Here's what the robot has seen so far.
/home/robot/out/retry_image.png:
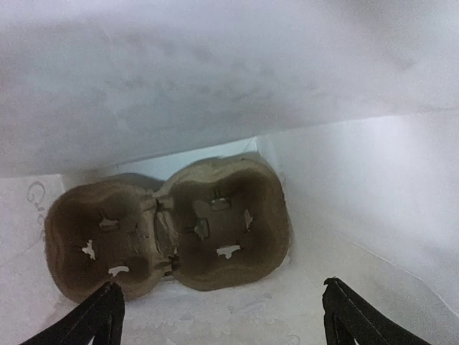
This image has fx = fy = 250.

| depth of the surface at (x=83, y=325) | 61mm |
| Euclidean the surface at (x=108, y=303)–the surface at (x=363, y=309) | 93mm |
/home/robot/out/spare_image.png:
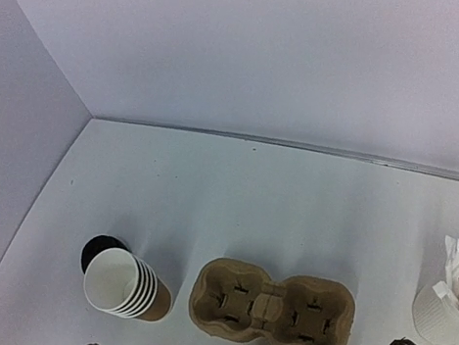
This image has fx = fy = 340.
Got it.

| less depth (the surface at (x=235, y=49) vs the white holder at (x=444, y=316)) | The white holder at (x=444, y=316) |
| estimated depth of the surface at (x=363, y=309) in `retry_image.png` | 66mm |
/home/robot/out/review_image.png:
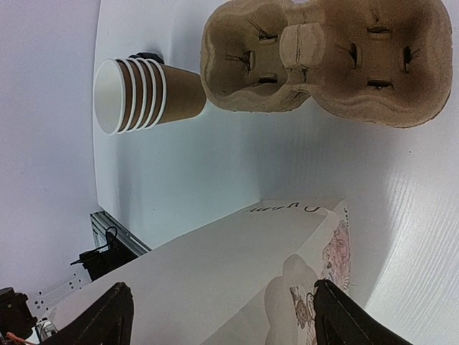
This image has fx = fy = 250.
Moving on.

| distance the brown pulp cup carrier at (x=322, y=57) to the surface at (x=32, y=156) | 708mm |
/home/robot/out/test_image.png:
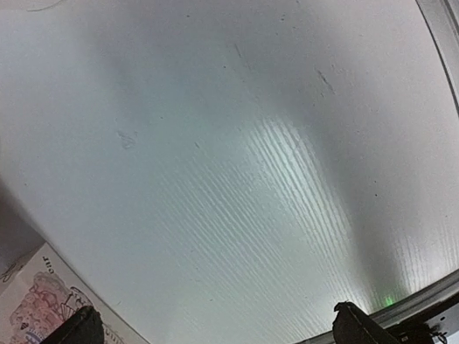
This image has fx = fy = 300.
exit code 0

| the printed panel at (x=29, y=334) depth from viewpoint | 198mm |
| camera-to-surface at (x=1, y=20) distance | 183mm |
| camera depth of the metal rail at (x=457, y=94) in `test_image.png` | 190mm |
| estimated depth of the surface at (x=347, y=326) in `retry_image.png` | 70mm |
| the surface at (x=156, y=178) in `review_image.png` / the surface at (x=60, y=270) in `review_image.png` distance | 555mm |
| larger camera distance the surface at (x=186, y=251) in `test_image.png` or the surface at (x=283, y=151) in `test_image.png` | The surface at (x=186, y=251) in `test_image.png` |
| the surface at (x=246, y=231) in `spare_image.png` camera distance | 567mm |
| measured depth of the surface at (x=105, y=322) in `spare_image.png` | 523mm |
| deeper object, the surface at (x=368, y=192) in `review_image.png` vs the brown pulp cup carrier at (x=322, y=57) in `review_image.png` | The surface at (x=368, y=192) in `review_image.png` |
